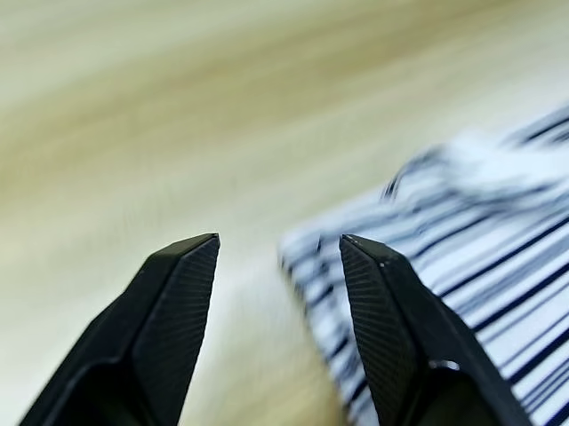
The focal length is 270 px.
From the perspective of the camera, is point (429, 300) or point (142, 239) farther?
point (142, 239)

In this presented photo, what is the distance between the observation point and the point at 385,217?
0.141 metres

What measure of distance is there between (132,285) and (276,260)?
0.247ft

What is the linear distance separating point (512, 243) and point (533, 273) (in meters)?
0.017

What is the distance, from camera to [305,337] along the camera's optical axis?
4.61 inches

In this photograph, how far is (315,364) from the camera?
113 mm

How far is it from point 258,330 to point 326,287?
3.7cm

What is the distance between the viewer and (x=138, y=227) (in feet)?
0.456

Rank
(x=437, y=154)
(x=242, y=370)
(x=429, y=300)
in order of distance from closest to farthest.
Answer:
(x=429, y=300) → (x=242, y=370) → (x=437, y=154)

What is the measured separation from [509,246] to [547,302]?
2.9 centimetres

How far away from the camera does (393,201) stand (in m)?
0.145

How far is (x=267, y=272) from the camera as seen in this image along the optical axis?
129 millimetres

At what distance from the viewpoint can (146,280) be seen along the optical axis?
0.064m

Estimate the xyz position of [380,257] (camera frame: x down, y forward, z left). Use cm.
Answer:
(0.8, 7.1, -2.5)

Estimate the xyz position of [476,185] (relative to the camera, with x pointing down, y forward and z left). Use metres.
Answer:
(-0.023, 0.149, -0.105)

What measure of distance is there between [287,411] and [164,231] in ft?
0.329

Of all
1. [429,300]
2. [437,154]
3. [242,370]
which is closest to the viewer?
[429,300]

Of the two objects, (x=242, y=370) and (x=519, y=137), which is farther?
(x=519, y=137)

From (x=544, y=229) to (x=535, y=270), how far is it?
25 mm

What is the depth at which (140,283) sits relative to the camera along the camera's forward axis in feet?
0.206

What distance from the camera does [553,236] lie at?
0.138 meters

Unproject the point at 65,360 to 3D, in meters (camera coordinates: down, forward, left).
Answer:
(0.027, 0.054, 0.045)
